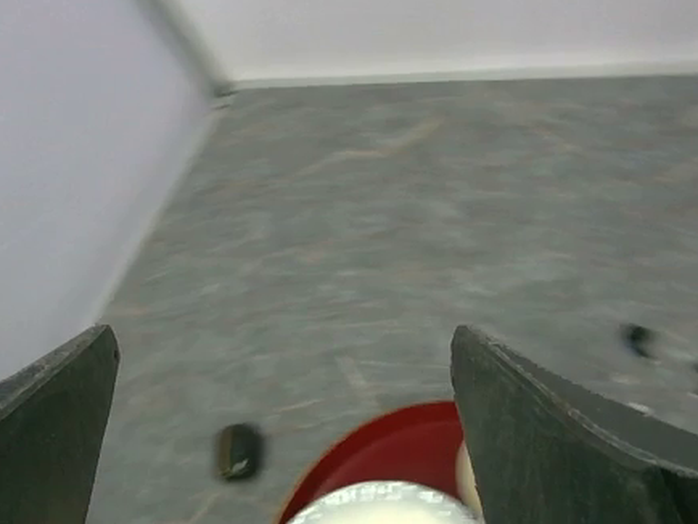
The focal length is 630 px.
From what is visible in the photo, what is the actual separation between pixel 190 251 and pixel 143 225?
111 millimetres

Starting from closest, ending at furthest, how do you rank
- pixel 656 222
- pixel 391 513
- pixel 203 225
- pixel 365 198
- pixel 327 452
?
pixel 391 513 < pixel 327 452 < pixel 656 222 < pixel 365 198 < pixel 203 225

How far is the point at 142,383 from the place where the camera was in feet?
2.25

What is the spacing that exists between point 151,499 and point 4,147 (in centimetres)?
44.1

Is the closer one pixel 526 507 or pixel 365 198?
pixel 526 507

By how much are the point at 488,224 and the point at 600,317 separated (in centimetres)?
14.3

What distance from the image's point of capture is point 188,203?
826 mm

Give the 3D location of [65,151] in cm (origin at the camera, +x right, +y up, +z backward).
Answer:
(-36.6, 14.2, -77.9)

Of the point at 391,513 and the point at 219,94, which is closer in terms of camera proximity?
the point at 391,513

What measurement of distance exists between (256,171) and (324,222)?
150 millimetres

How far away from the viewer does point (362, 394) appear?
58.0 centimetres

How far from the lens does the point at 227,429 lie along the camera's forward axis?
0.59m

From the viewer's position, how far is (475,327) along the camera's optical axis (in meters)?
0.58

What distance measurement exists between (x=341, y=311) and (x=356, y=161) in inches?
7.97

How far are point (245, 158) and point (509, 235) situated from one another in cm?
38.0

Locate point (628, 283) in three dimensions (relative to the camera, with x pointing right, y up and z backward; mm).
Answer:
(232, -18, -547)

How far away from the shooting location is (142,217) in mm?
888

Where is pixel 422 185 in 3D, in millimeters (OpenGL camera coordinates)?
(78, 83, -691)

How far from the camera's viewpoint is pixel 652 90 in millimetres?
646

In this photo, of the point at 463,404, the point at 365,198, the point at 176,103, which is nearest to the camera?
the point at 463,404

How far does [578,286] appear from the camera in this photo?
1.841ft

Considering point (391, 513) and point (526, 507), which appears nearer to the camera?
point (526, 507)

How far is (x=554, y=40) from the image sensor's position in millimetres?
707
